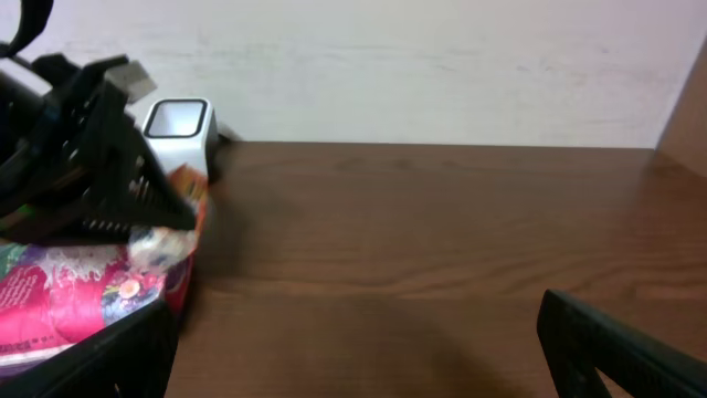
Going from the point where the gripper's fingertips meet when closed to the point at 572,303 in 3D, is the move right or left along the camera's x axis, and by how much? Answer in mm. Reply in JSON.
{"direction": "right", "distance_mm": 52}

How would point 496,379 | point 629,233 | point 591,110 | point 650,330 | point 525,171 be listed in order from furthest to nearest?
1. point 591,110
2. point 525,171
3. point 629,233
4. point 650,330
5. point 496,379

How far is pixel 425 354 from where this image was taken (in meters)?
0.264

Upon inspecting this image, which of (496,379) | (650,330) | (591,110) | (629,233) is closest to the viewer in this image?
(496,379)

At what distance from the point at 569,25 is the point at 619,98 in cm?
15.4

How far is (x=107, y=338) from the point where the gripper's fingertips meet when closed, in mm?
54

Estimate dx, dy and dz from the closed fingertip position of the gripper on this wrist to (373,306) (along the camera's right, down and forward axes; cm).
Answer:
(2.0, 5.7, 20.7)

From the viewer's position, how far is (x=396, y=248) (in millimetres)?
369

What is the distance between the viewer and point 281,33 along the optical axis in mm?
511

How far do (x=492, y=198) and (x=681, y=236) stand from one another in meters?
0.201

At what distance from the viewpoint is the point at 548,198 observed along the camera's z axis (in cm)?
45.9

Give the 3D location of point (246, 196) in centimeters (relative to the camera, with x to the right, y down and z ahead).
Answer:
(-13.0, -0.2, 45.2)

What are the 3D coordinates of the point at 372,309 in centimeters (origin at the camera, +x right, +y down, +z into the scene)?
(1.9, 9.4, 30.1)

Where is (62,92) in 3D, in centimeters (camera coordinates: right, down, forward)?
(-16.4, -6.0, 20.2)

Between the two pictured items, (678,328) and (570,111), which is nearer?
(678,328)

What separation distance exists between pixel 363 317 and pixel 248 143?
39.5 cm

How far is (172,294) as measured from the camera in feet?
0.882

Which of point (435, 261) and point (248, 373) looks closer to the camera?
point (248, 373)

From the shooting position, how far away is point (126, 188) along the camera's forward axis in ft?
0.633

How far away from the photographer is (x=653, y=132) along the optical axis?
594 mm

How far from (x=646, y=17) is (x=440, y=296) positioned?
527mm

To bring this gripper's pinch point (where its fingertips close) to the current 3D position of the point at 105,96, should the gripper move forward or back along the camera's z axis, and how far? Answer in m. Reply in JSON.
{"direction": "forward", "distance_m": 0.089}

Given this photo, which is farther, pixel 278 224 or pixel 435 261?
pixel 278 224

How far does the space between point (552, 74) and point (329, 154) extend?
0.364 metres

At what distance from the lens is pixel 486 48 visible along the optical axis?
1.725 ft

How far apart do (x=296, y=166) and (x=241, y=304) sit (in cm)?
25.9

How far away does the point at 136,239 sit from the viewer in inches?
8.96
